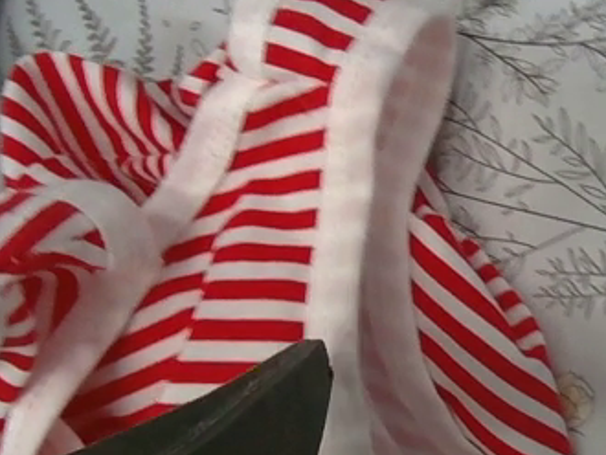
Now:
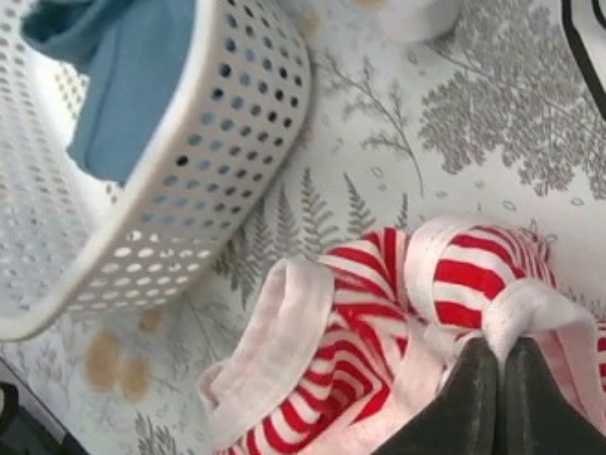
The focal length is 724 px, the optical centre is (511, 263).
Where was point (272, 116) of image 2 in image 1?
out of view
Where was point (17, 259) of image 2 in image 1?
out of view
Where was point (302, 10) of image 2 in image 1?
out of view
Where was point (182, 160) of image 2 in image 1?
out of view
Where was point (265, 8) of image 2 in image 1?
out of view
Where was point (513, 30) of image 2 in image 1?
out of view
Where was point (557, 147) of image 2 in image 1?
out of view
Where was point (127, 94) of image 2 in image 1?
out of view
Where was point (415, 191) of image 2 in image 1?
out of view
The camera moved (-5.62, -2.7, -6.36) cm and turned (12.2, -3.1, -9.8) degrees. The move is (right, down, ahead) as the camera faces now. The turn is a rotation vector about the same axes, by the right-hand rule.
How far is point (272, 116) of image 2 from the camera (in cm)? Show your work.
In image 1: out of view, so can't triangulate
Estimated depth ≈ 36.0 cm
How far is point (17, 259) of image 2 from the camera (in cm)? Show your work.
In image 1: out of view, so can't triangulate
Estimated depth ≈ 41.5 cm
